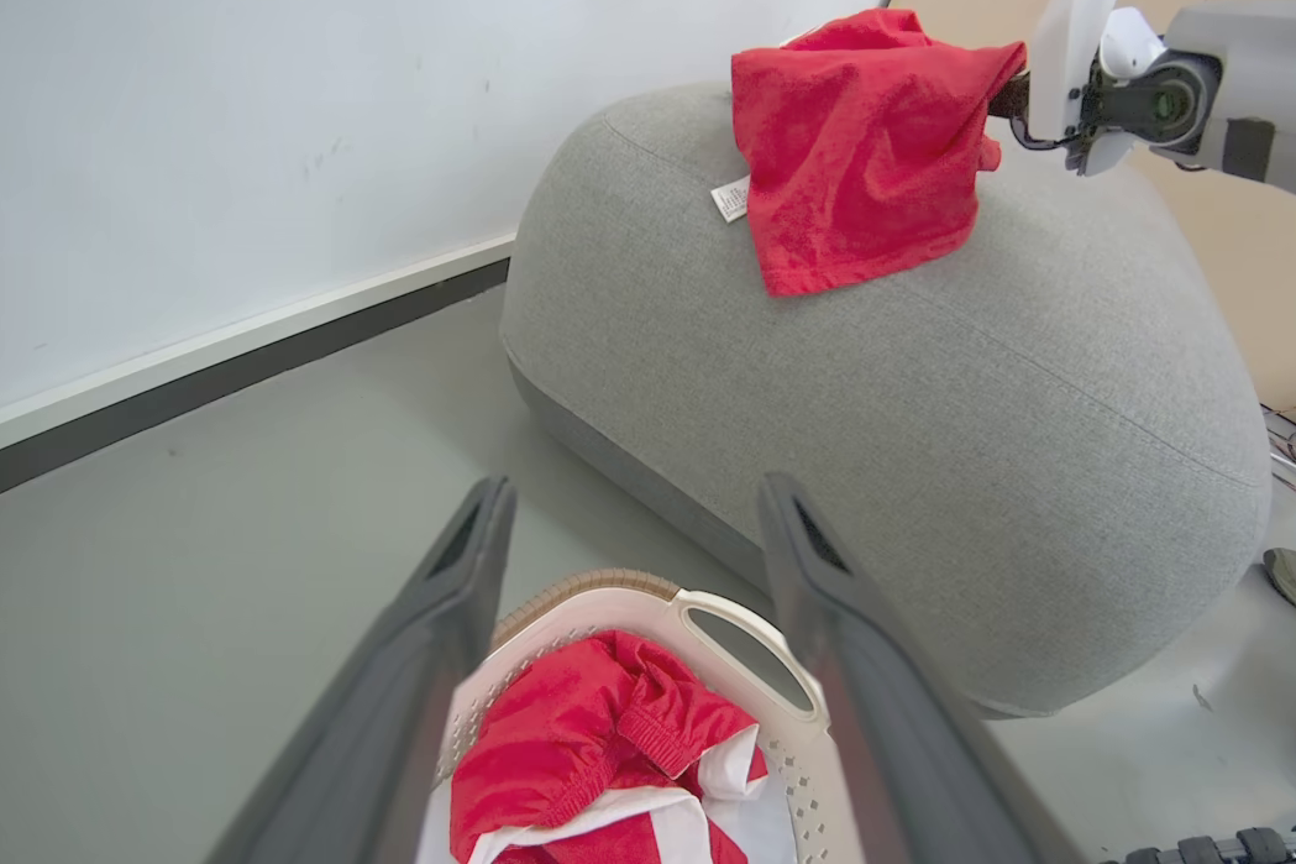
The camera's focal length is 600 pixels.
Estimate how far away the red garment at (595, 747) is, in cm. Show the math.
True size ≈ 16.3 cm
Edge pixels: (471, 747), (755, 747)
Size in the image = 755 - 471 = 284 px
Distance = focal length × true size / size in the image = 600 × 16.3 / 284 = 34.4 cm
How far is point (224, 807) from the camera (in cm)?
34.7
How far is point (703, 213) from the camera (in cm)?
40.4
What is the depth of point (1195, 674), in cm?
67.5
